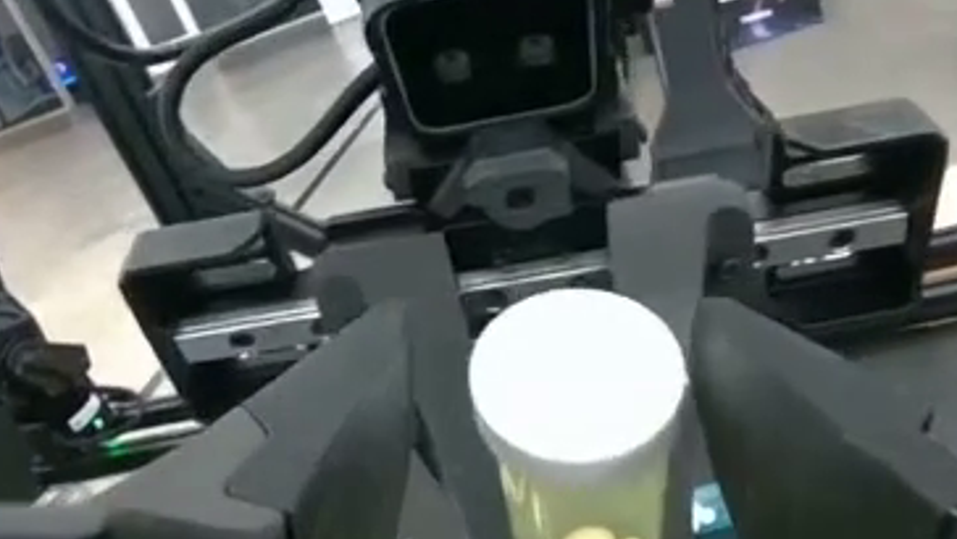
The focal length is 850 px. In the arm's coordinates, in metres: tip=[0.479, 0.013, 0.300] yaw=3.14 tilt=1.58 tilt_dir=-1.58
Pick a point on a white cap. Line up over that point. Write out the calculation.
White cap: at (579, 366)
Where the gripper would land: (550, 331)
Offset right in the image: about 0.002 m
Offset up in the image: about -0.005 m
Image right, in the arm's axes = (cos(yaw), sin(yaw)) = (cos(3.14), sin(3.14)) = (-1.000, 0.002)
Image up, in the arm's axes = (-sin(yaw), cos(yaw)) = (-0.002, -1.000)
Move = offset right * image right + offset up * image up = 0.002 * (-1.000, 0.002) + (-0.005) * (-0.002, -1.000) = (-0.002, 0.005) m
Goal = tip + move = (0.479, 0.013) + (-0.002, 0.005) = (0.477, 0.018) m
Length of the move = sqrt((-0.002)^2 + 0.005^2) = 0.005 m
Lined up to begin with (within 0.02 m)? 0.005 < 0.02, so yes
